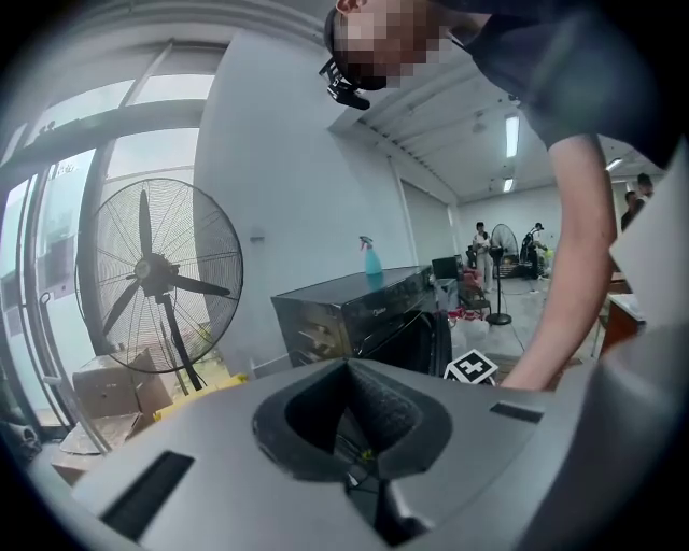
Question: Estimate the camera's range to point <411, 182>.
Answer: 2.792 m

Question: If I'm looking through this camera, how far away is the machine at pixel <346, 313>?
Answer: 0.345 m

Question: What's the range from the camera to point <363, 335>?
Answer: 0.366 m

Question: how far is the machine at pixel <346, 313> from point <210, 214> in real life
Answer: 0.786 m

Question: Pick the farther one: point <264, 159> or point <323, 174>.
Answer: Point <323, 174>

